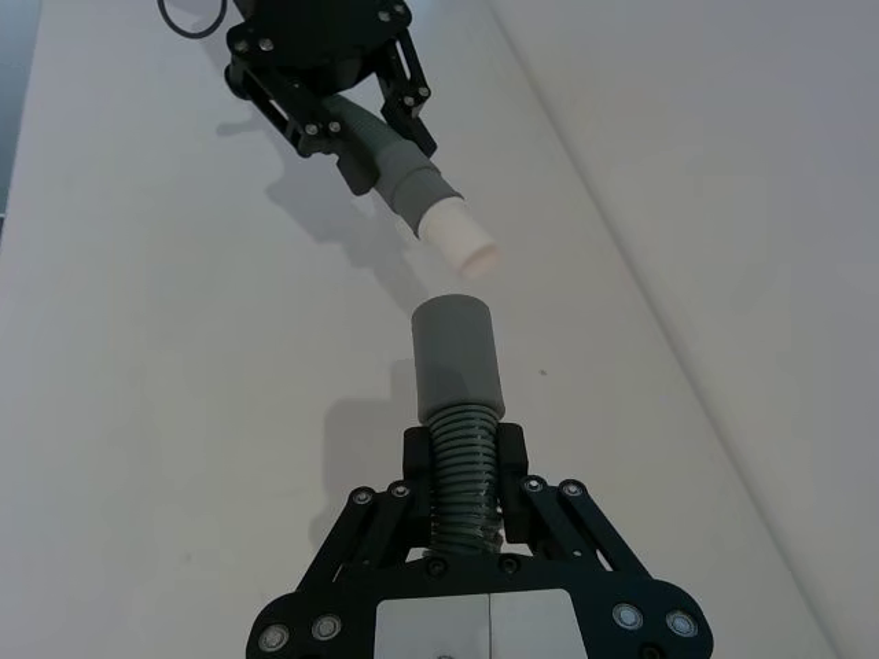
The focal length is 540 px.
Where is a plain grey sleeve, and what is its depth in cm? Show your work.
Location: (456, 353)
Opposite edges: (415, 361), (495, 353)
Apparent size = sqrt((495 - 415)^2 + (361 - 353)^2) = 80 px
Physical size: about 2.6 cm
Depth = focal length * physical size / apparent size = 540 * 2.6 / 80 = 17.6 cm
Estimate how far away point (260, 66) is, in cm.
24.2
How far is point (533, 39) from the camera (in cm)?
59.0
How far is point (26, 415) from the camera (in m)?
0.25
